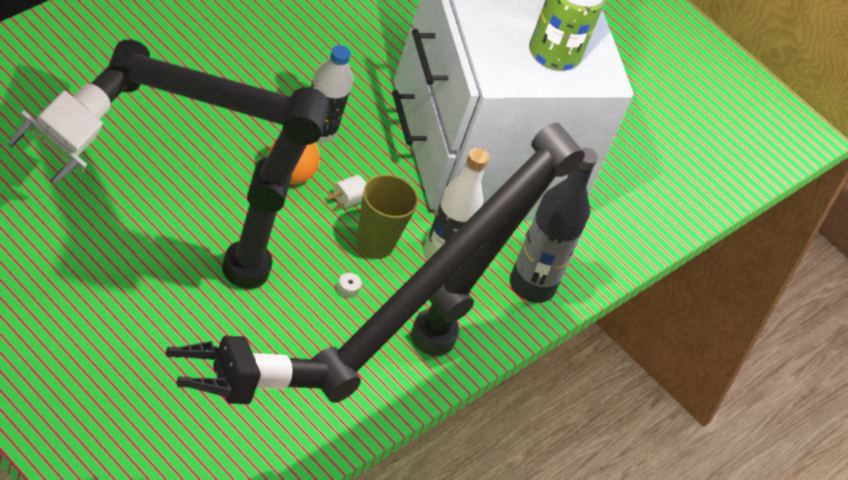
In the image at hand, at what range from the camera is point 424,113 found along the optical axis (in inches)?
143.80

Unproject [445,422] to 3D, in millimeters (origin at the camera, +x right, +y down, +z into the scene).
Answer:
(41, 348, 4444)

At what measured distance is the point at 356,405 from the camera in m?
3.37

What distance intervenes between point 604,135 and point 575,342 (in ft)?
3.77

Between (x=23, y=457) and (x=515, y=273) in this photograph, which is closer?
(x=23, y=457)

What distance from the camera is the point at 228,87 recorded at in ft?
10.86

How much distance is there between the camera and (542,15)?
345.5 centimetres

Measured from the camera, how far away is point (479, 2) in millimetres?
3557

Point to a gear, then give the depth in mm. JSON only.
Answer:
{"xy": [349, 285], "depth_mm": 3491}

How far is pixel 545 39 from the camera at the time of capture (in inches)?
136.31

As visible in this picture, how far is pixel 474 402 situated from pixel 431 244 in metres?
0.99

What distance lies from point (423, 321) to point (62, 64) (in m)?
0.72

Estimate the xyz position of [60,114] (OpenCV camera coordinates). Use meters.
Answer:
(-0.530, -0.183, 3.396)

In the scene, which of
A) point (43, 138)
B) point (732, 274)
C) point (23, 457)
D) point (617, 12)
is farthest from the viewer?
point (732, 274)

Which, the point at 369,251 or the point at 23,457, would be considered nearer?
the point at 23,457

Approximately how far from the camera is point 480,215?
126.64 inches

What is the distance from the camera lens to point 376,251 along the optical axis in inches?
139.56

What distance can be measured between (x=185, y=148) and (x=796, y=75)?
1.09 meters

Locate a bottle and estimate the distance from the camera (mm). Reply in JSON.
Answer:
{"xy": [335, 88], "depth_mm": 3597}
